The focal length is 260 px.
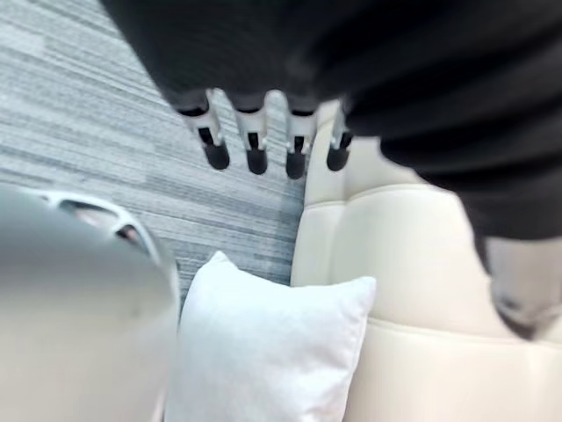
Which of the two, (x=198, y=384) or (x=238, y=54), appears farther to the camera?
(x=198, y=384)

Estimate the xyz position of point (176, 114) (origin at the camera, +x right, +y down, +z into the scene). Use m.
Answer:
(-0.230, -0.216, 0.548)

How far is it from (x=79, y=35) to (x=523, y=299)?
72.5 cm

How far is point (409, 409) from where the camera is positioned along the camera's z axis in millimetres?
302

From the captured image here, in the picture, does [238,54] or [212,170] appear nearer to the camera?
[238,54]

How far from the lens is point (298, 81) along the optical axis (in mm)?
77

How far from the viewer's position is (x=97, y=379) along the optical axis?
183 millimetres

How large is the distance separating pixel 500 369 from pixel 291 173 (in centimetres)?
40.4

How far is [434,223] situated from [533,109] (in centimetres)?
28.5

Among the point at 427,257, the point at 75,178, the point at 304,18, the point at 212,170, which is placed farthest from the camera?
the point at 212,170

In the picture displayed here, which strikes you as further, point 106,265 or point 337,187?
point 337,187

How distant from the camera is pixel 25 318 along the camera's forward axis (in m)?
0.147

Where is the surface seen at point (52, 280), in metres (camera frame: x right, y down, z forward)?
(-0.144, 0.037, 0.162)

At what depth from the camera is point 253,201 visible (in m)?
0.613

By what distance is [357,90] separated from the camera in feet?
0.230

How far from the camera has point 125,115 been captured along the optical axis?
19.91 inches

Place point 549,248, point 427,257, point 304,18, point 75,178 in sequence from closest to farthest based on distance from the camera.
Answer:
point 304,18 < point 549,248 < point 427,257 < point 75,178

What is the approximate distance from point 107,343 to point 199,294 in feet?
0.911

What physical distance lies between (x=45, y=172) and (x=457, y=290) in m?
0.648

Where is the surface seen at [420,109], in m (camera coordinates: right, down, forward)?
(0.034, -0.028, 0.068)

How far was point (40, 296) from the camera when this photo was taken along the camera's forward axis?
155 mm

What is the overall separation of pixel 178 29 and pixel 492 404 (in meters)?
0.502

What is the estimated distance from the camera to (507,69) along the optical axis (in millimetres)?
68
